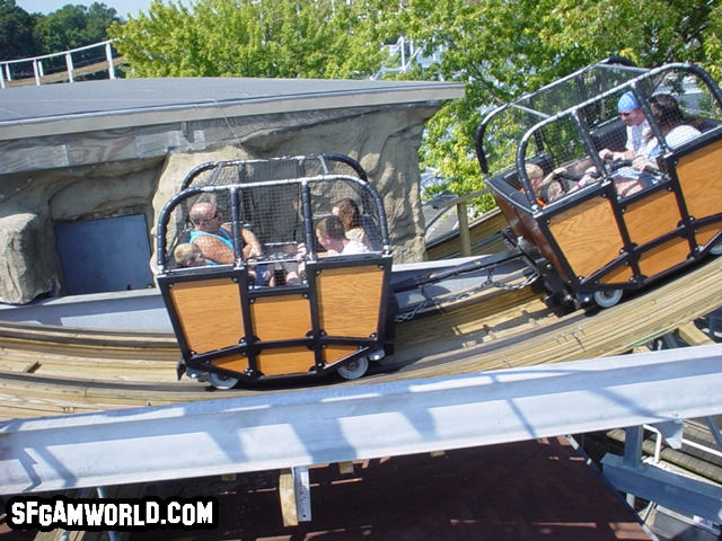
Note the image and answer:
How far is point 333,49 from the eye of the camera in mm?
19906

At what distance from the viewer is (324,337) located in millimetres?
4770

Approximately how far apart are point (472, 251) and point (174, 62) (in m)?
13.8

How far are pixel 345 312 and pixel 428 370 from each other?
0.77 metres

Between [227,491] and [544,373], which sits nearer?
[544,373]

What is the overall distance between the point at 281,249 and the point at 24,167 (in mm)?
3433

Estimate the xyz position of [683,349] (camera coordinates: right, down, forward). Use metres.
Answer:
(1.66, 0.41, 3.70)

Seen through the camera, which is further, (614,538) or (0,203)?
(0,203)

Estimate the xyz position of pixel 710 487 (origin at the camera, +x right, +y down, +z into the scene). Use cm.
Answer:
(211, 132, 434)

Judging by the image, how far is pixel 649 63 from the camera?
34.8ft

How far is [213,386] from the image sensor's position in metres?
5.14

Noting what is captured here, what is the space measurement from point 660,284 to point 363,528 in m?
3.01

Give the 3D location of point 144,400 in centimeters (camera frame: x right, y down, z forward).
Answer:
(-146, 88, 485)

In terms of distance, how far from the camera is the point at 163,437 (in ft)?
11.6

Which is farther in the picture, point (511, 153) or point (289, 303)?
point (511, 153)

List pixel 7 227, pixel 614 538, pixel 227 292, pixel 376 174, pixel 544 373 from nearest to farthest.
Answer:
pixel 544 373 < pixel 227 292 < pixel 614 538 < pixel 7 227 < pixel 376 174

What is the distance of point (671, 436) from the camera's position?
13.5 ft

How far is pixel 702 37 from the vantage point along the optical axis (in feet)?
34.1

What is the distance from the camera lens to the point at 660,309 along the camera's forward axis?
190 inches

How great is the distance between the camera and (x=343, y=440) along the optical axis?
11.9 ft

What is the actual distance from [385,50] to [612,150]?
13524 mm

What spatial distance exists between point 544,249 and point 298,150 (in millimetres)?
3703

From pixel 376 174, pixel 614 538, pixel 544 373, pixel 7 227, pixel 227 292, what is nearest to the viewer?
pixel 544 373
